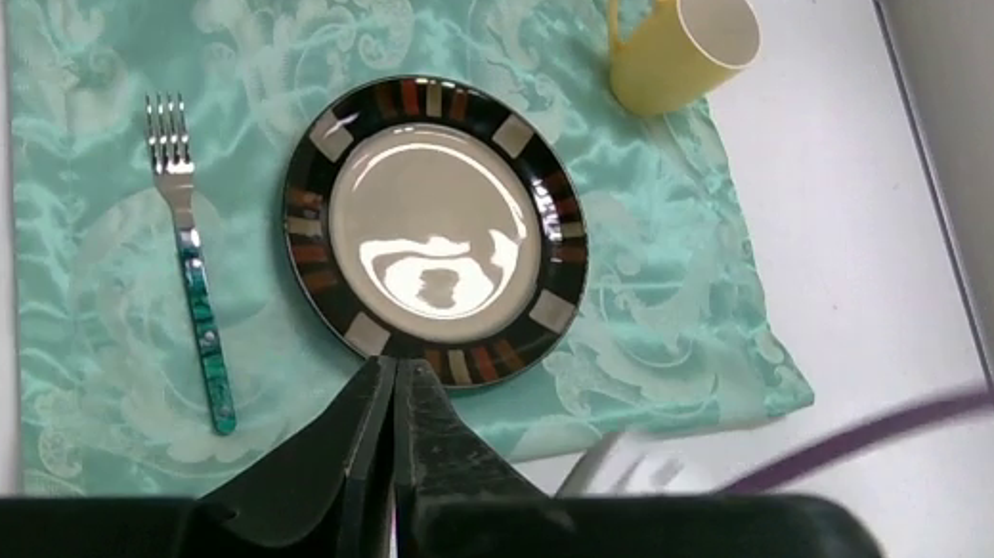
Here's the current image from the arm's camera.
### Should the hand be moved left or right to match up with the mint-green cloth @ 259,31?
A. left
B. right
A

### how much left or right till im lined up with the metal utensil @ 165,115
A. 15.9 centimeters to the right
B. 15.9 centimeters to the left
B

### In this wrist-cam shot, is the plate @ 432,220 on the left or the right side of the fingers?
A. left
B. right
B

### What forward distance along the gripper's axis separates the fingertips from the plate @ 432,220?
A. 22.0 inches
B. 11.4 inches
B

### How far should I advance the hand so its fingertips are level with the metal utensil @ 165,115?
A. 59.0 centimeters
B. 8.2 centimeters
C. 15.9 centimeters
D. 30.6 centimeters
D

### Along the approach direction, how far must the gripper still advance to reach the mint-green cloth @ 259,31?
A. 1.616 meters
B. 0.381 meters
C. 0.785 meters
B

